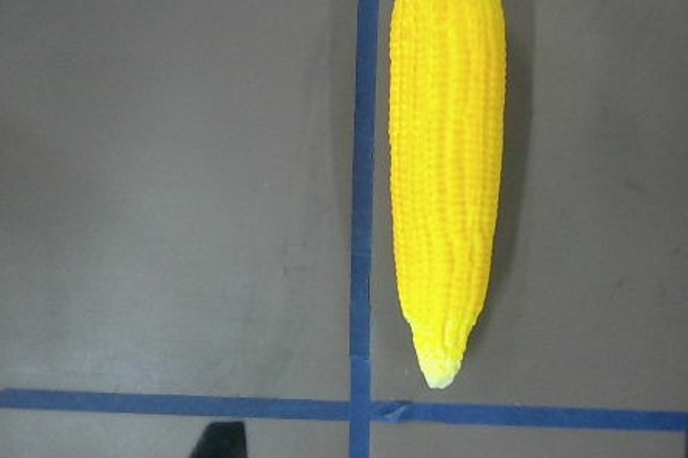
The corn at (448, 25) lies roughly 18.5cm from the fingertips.
